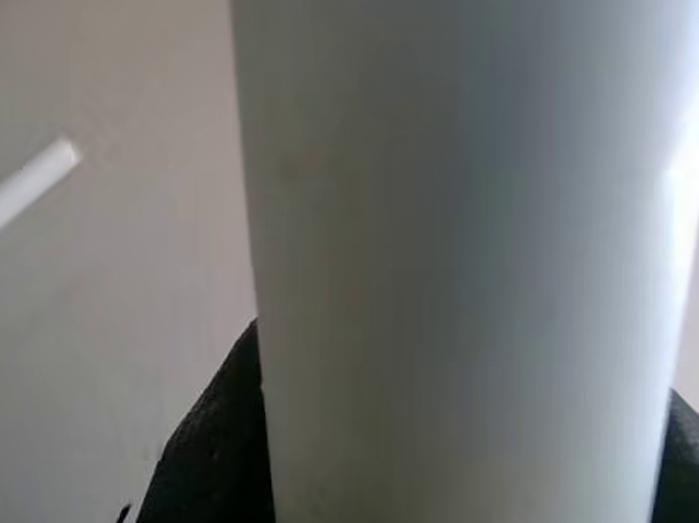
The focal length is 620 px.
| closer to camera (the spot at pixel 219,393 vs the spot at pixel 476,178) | the spot at pixel 476,178 |
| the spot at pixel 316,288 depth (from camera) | 2 in |
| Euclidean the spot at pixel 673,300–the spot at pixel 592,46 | 1 in |
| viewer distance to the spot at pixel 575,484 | 2 in |
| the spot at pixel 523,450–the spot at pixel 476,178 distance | 1 in |
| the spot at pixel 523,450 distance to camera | 2 in |
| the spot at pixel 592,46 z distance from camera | 2 in |
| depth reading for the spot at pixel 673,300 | 2 in |
